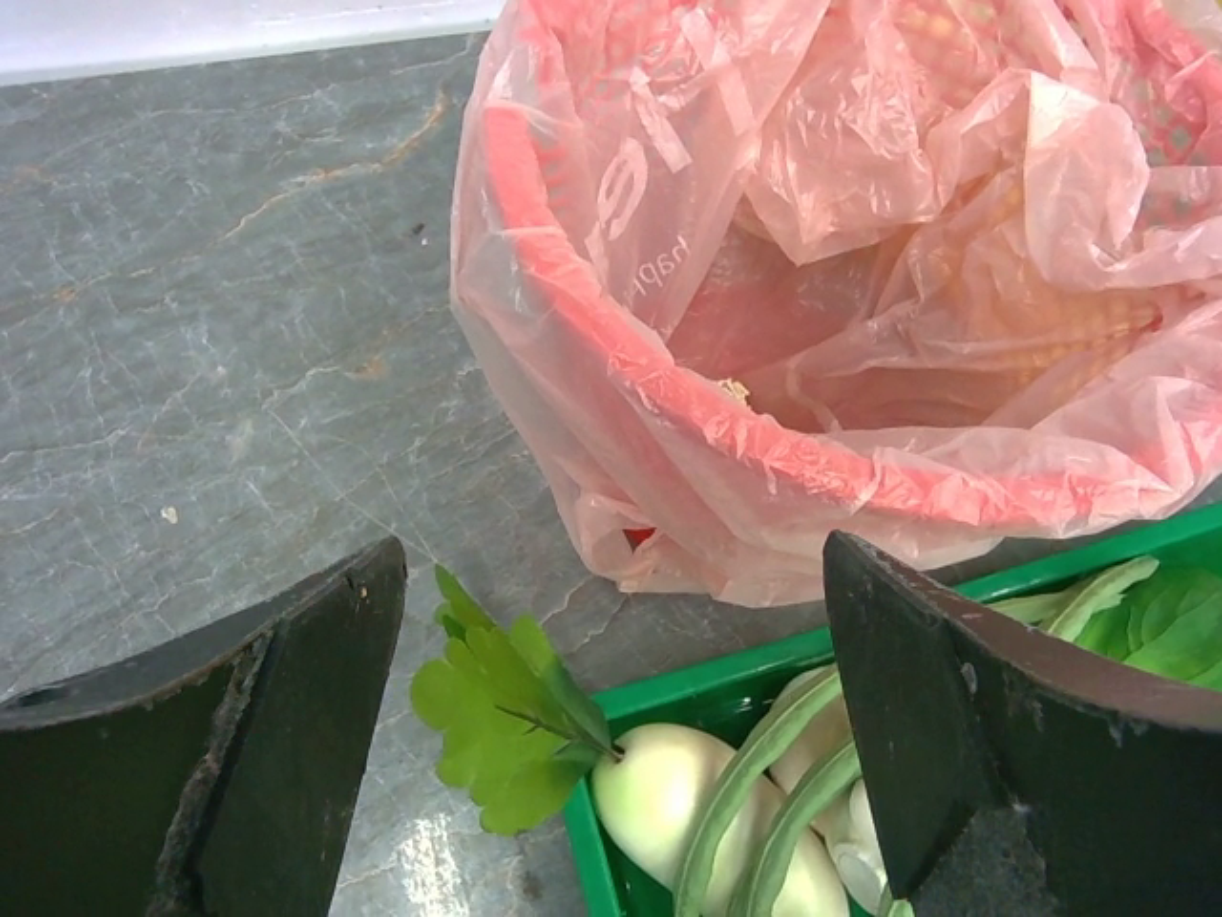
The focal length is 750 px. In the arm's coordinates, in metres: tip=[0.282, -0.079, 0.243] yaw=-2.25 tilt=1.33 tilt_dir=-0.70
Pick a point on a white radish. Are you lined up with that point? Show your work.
White radish: at (652, 793)
Going straight down, the gripper lands at: (587, 690)
Gap right in the picture ≈ 0.024 m
Gap up in the picture ≈ -0.036 m
Picture right, in the arm's axes = (cos(yaw), sin(yaw)) = (cos(-2.25), sin(-2.25)) = (-0.628, -0.778)
Picture up, in the arm's axes = (-sin(yaw), cos(yaw)) = (0.778, -0.628)
Move = gap right × picture right + gap up × picture up = 0.024 × (-0.628, -0.778) + (-0.036) × (0.778, -0.628) = (-0.043, 0.004) m
Target = tip + move = (0.282, -0.079) + (-0.043, 0.004) = (0.239, -0.075) m
Distance to move = √((-0.043)² + 0.004²) = 0.043 m
Lined up (within 0.02 m)? 0.043 ≥ 0.02, so no
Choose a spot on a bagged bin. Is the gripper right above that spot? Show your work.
Bagged bin: at (812, 268)
Going straight down, the gripper lands at: (587, 690)
Gap right in the picture ≈ 0.100 m
Gap up in the picture ≈ 0.181 m
Picture right, in the arm's axes = (cos(yaw), sin(yaw)) = (cos(-2.25), sin(-2.25)) = (-0.628, -0.778)
Picture up, in the arm's axes = (-sin(yaw), cos(yaw)) = (0.778, -0.628)
Move = gap right × picture right + gap up × picture up = 0.100 × (-0.628, -0.778) + 0.181 × (0.778, -0.628) = (0.078, -0.191) m
Target = tip + move = (0.282, -0.079) + (0.078, -0.191) = (0.360, -0.270) m
Distance to move = √(0.078² + (-0.191)²) = 0.206 m
Lined up (within 0.02 m)? 0.206 ≥ 0.02, so no
